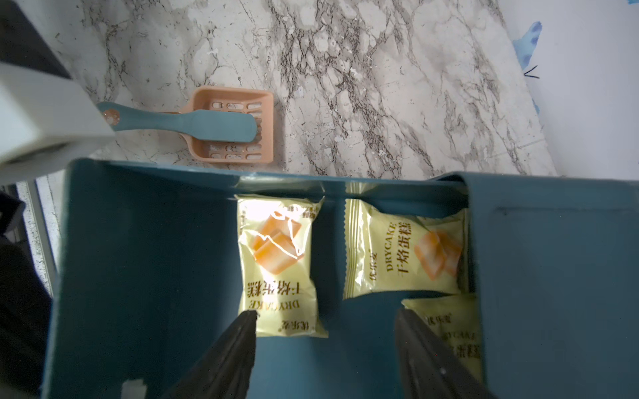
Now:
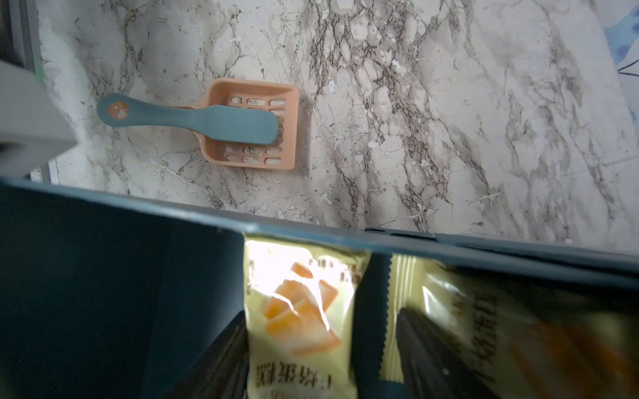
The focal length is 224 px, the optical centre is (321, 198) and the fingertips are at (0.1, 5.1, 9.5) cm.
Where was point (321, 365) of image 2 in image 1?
[291, 276]
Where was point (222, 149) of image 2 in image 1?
[207, 148]
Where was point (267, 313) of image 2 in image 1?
[254, 247]
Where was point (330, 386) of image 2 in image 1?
[298, 290]
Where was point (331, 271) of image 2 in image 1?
[297, 213]
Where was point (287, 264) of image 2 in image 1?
[268, 212]
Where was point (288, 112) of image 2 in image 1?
[265, 114]
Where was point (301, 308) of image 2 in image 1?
[277, 239]
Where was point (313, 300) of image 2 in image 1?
[286, 232]
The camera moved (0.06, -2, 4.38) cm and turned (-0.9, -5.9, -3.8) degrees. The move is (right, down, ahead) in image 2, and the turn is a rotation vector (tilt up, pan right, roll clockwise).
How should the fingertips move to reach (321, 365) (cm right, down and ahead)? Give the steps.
Match in image 1: (291, 276)
Lens distortion: small
Without the rotation = (291, 276) rotated by (0.9, 5.9, 3.8) degrees = (309, 270)
Shift in y = 270 - 365 = -95 px
Pixels from centre = 270 - 198 = 72 px
Depth = (focal length × move down - pixels from centre × move ahead) / shift = (224 × (-2) - 72 × 4.38) / (-95) = (-448 - 315.36) / (-95) = -763.36 / (-95) = 8.0 cm
Right of the camera ≈ 0.0 cm
Down from the camera ≈ 5.6 cm
Offset = (right, down, depth) - fingertips = (0.0, 5.6, 8.0) - (0.1, 5.1, 9.5) = (-0.1, 0.5, -1.5) cm
Between the fingers? yes
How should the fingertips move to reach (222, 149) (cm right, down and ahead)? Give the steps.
Match in image 1: (207, 148)
Lens distortion: small
Without the rotation = (207, 148) rotated by (0.9, 5.9, 3.8) degrees = (238, 140)
Shift in x = 238 - 222 = 16 px
Pixels from centre = 238 - 321 = -83 px
Depth = (focal length × move right - pixels from centre × move ahead) / shift = (224 × 0.06 - (-83) × 4.38) / 16 = (13.44 - (-363.54)) / 16 = 376.98 / 16 = 23.6 cm
Right of the camera ≈ -10.5 cm
Down from the camera ≈ -4.8 cm
Offset = (right, down, depth) - fingertips = (-10.5, -4.8, 23.6) - (0.1, 5.1, 9.5) = (-10.6, -9.9, 14.1) cm
Between the fingers? no
